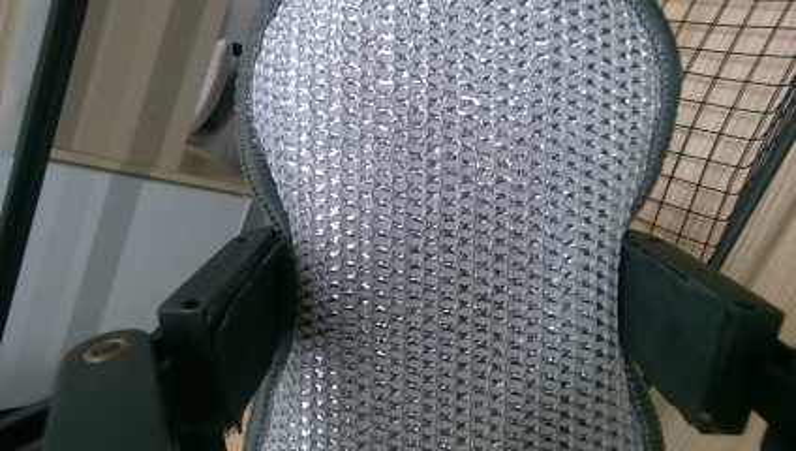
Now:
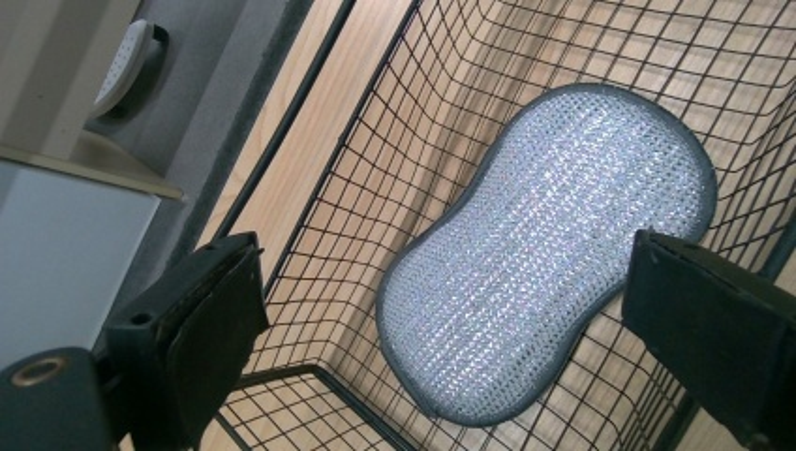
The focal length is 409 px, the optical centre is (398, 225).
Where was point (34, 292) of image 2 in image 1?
[161, 284]
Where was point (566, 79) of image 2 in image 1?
hidden
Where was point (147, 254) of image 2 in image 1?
hidden
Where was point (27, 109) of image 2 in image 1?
[144, 131]
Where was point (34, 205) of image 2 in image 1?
[155, 211]
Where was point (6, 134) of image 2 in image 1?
[131, 153]
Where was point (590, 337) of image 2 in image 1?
hidden
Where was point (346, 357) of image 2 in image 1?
hidden
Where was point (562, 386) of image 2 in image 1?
hidden
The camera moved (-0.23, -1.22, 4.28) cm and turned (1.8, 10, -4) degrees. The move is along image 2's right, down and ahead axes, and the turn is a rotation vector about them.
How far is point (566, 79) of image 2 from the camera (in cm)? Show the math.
Same point in image 1: hidden, so can't triangulate
Estimated depth ≈ 21.1 cm
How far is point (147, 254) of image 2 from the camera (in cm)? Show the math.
Same point in image 1: hidden, so can't triangulate
Estimated depth ≈ 120.8 cm
